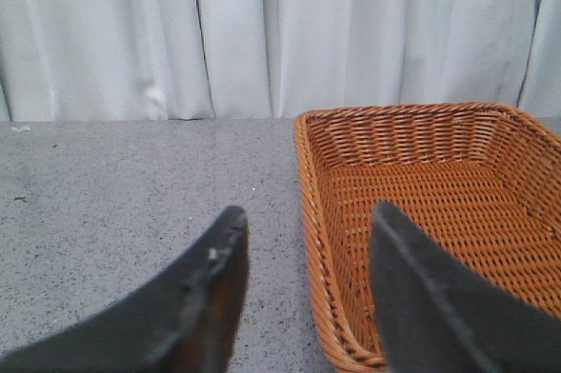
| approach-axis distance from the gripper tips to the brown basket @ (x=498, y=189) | 308 mm. |
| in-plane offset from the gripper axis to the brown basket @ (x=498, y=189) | 192 mm right; 147 mm down. |
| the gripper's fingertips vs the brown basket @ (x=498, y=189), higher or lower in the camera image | Lower. |
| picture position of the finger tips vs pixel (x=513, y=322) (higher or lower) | Higher. |
